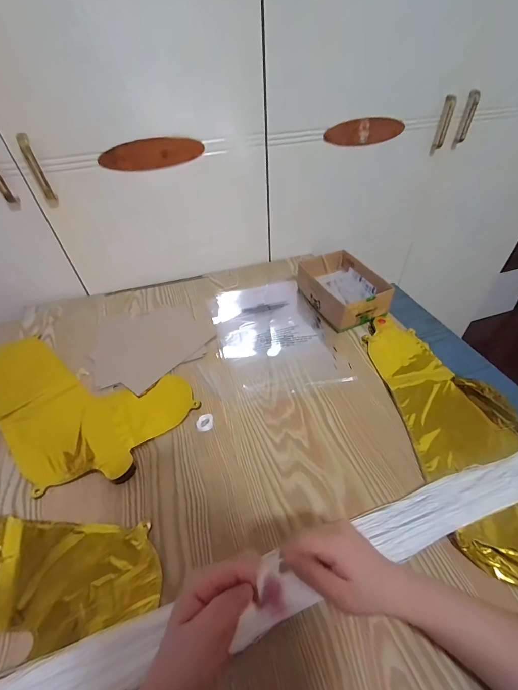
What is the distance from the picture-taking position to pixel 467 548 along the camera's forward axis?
34.6 centimetres

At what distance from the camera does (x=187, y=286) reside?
0.753m

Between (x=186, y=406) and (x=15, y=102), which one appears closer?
(x=186, y=406)

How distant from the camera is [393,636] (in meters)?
0.298

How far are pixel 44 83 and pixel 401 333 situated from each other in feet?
2.693

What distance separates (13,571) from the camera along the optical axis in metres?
0.353

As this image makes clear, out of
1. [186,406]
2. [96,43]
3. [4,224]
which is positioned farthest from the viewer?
[4,224]

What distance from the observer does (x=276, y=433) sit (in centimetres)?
46.0

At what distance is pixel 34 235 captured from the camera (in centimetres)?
73.4

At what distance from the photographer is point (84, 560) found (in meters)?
0.356

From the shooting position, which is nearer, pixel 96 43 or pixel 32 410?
pixel 32 410

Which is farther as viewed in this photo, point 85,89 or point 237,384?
point 85,89

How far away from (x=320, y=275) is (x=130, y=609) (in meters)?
0.658

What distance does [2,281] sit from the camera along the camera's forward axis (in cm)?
75.4

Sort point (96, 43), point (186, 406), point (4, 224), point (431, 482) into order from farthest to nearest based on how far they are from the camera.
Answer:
point (4, 224)
point (96, 43)
point (186, 406)
point (431, 482)

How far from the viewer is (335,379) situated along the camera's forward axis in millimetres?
529

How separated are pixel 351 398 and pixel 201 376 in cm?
26.3

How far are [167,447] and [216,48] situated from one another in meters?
0.711

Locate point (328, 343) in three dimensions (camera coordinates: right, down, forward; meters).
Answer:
(0.139, -0.003, 0.592)

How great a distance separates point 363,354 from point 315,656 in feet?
1.392

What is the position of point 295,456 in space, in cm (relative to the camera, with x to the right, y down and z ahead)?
(5.4, 16.2, 43.2)

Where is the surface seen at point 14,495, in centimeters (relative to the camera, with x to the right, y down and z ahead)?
(-32.9, 20.4, 41.5)

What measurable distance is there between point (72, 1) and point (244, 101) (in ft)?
1.023
